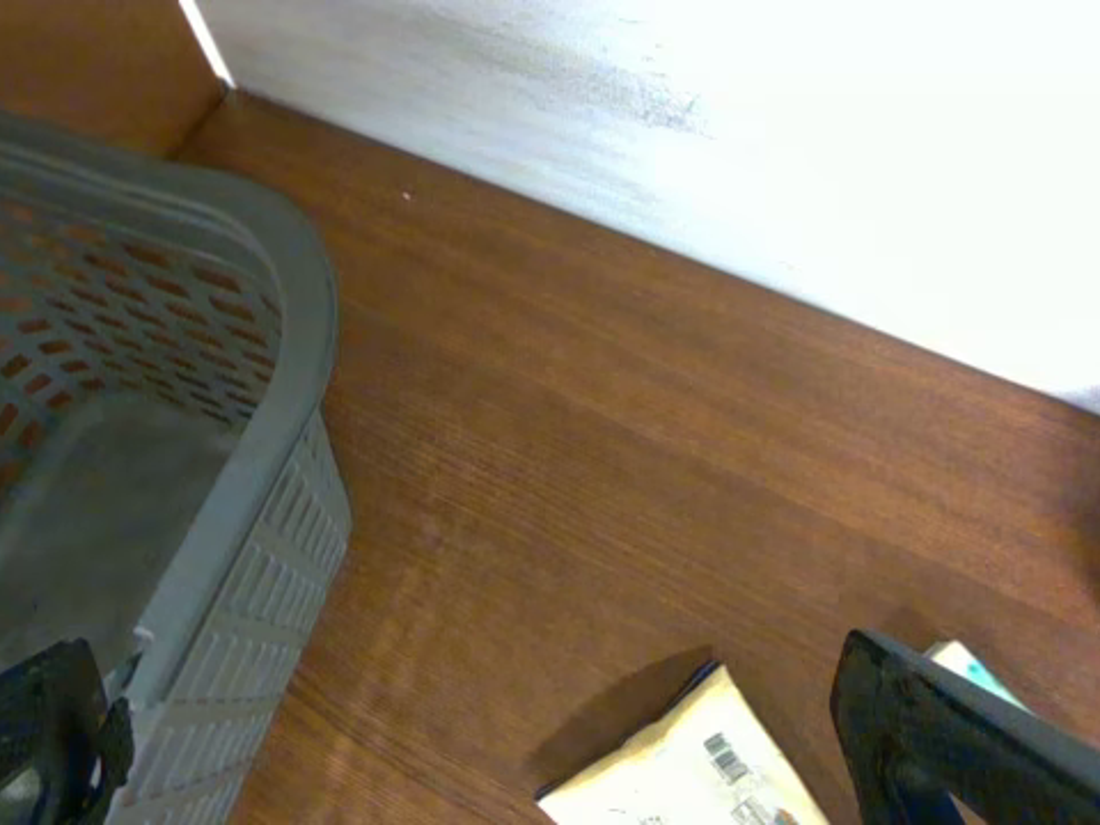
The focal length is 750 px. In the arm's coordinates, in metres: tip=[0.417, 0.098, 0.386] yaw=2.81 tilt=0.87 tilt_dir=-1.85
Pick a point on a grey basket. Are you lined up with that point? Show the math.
Grey basket: pixel (1, 271)
Going straight down, the gripper lands at: (510, 725)
Error right in the image ≈ -0.276 m
Error up in the image ≈ 0.227 m
Image right, in the arm's axes = (cos(yaw), sin(yaw)) = (cos(2.81), sin(2.81)) = (-0.946, 0.326)
Image up, in the arm's axes = (-sin(yaw), cos(yaw)) = (-0.326, -0.946)
Move = error right × image right + error up × image up = -0.276 × (-0.946, 0.326) + 0.227 × (-0.326, -0.946) = (0.187, -0.305) m
Goal = tip + move = (0.417, 0.098) + (0.187, -0.305) = (0.604, -0.207) m
Distance to move = √(0.187² + (-0.305)²) = 0.358 m
Lined up (within 0.02 m)? 0.358 ≥ 0.02, so no
